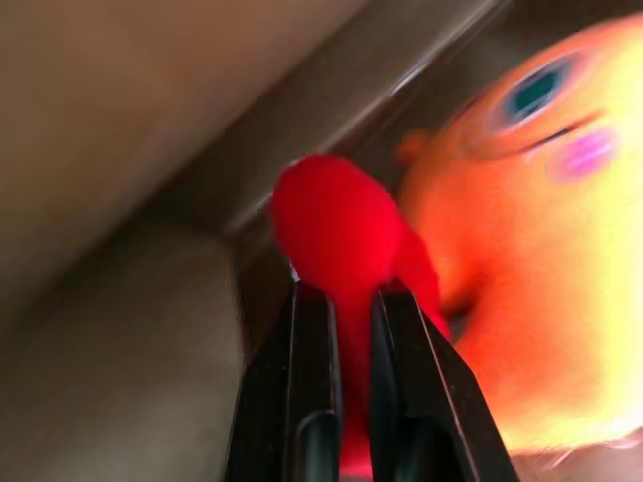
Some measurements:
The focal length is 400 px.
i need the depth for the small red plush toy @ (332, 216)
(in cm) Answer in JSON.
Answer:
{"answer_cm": 9.6}
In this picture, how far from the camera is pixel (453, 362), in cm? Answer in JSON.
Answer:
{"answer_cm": 7.0}
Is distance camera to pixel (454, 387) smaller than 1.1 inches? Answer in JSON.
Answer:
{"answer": false}
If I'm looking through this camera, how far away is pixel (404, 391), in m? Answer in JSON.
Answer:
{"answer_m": 0.062}
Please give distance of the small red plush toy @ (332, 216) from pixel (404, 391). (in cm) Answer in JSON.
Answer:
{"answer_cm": 4.6}
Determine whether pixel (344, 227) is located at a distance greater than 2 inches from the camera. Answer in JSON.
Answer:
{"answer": true}
